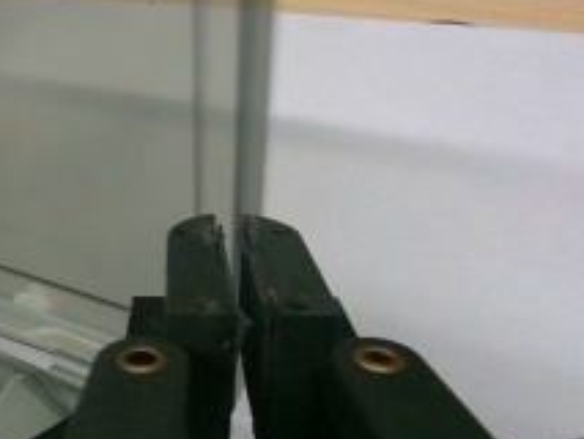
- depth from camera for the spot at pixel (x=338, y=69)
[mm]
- Looks like 263 mm.
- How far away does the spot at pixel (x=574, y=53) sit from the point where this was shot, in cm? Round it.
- The camera is 26 cm from the spot at pixel (x=574, y=53).
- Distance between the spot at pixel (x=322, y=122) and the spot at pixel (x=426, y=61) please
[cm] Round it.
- roughly 5 cm
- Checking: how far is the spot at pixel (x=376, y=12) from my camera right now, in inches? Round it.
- It's 13 in away.
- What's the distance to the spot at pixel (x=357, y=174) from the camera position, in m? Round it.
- About 0.23 m.
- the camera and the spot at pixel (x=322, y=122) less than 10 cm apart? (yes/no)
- no
